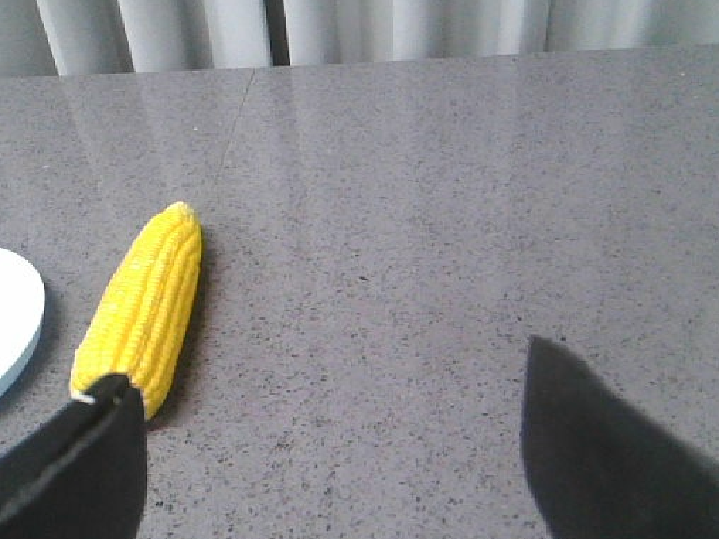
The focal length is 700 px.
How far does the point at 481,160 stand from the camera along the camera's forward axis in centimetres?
56.6

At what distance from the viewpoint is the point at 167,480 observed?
1.122 ft

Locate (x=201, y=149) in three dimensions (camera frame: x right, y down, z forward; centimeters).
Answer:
(-13.9, -10.6, 60.2)

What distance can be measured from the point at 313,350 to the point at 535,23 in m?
0.483

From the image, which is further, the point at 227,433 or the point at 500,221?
the point at 500,221

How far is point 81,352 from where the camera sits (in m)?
0.351

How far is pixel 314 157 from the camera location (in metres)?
0.581

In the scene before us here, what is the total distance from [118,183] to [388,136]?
0.763 feet

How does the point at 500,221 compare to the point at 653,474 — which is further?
the point at 500,221

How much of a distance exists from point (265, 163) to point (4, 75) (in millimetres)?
391

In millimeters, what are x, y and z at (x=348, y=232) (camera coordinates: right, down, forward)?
(-8, -26, 495)

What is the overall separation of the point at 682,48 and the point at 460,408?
53.8 cm

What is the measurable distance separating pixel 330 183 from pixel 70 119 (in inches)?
11.44

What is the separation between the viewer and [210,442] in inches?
14.11

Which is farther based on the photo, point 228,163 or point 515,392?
point 228,163

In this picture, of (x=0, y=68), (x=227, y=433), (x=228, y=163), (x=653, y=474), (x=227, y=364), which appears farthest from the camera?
(x=0, y=68)

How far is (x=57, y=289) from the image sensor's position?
45.7 cm

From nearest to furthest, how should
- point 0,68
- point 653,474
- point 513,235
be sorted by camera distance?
point 653,474 < point 513,235 < point 0,68

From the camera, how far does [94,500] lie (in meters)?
0.094

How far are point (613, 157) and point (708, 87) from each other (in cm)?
16.8

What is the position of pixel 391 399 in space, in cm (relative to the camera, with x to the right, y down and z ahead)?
(1.7, 6.9, 37.6)

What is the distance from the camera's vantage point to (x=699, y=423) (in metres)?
0.359

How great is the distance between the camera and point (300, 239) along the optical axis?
19.34 inches
